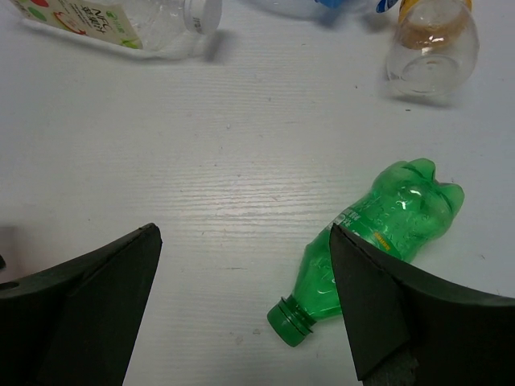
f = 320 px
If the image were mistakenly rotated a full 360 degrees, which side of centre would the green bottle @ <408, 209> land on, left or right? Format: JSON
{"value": "right"}
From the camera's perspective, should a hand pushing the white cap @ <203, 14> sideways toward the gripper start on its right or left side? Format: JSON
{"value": "left"}
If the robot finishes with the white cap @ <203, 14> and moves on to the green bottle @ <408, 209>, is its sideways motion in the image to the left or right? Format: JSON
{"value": "right"}
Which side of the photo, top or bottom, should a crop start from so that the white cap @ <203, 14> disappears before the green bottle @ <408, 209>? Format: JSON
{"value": "top"}
